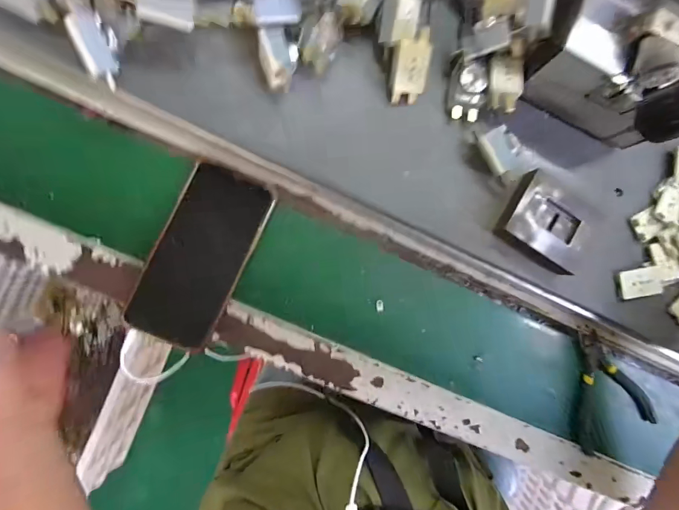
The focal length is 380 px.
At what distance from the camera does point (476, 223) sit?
1.136 ft

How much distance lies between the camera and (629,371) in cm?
39.6

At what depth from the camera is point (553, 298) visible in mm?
363

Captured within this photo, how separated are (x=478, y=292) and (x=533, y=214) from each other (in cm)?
10.1

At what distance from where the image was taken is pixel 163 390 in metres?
1.222

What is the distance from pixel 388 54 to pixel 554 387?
1.220 feet

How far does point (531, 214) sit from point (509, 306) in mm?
116

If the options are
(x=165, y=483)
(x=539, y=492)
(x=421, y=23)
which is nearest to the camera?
(x=421, y=23)

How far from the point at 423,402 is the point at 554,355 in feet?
0.492

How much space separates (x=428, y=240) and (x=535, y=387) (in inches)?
7.96

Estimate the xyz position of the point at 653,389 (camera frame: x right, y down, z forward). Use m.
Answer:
(0.344, 0.146, 0.395)

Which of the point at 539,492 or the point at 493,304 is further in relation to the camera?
the point at 539,492

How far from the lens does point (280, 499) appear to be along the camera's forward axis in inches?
14.24

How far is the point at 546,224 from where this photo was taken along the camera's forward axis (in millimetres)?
333

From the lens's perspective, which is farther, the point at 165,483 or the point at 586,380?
the point at 165,483

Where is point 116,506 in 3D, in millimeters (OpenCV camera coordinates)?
(-607, 687, 1099)

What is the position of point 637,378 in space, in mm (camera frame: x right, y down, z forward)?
(325, 134, 395)

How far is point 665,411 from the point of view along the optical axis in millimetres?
389

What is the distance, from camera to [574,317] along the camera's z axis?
0.377m

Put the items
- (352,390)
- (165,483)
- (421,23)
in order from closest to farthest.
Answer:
1. (421,23)
2. (352,390)
3. (165,483)

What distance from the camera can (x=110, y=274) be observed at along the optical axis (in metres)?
0.356

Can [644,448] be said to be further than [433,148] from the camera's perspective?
Yes

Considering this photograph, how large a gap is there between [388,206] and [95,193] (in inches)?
11.01
